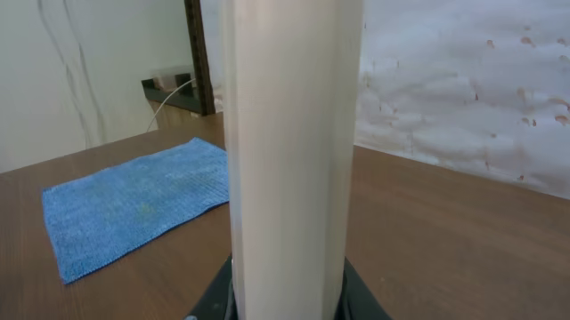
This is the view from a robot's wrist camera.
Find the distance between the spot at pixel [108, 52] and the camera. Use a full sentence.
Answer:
The spot at pixel [108, 52] has a depth from the camera of 1.440 m.
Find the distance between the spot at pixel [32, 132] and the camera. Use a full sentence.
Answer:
The spot at pixel [32, 132] has a depth from the camera of 1.318 m.
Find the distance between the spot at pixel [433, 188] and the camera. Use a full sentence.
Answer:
The spot at pixel [433, 188] has a depth from the camera of 0.405 m.
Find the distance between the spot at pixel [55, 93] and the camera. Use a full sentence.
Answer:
The spot at pixel [55, 93] has a depth from the camera of 1.344 m.
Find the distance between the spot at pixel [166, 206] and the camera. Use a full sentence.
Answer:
The spot at pixel [166, 206] has a depth from the camera of 0.429 m.
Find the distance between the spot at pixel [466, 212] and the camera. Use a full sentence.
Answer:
The spot at pixel [466, 212] has a depth from the camera of 0.351 m.
